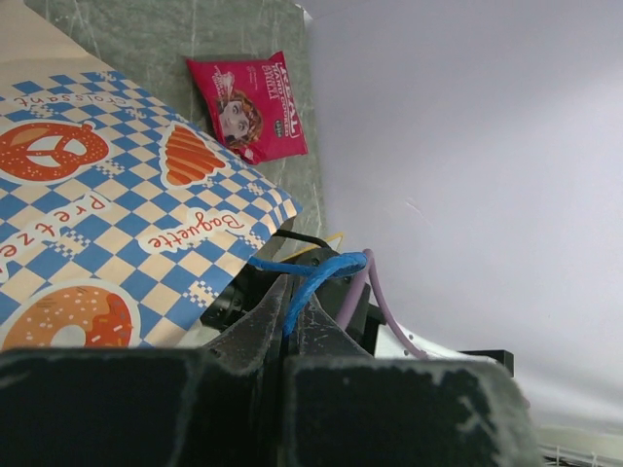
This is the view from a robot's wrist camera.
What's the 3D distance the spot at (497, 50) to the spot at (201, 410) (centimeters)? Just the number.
88.0
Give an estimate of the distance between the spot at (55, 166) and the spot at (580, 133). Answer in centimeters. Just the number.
82.2
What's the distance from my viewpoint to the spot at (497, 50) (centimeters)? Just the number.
73.7
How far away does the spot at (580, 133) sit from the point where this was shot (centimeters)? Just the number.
69.9
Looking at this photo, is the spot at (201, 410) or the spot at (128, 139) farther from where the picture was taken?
spot at (128, 139)
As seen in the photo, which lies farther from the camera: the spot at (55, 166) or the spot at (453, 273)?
spot at (453, 273)
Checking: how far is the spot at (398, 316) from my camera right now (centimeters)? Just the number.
94.9
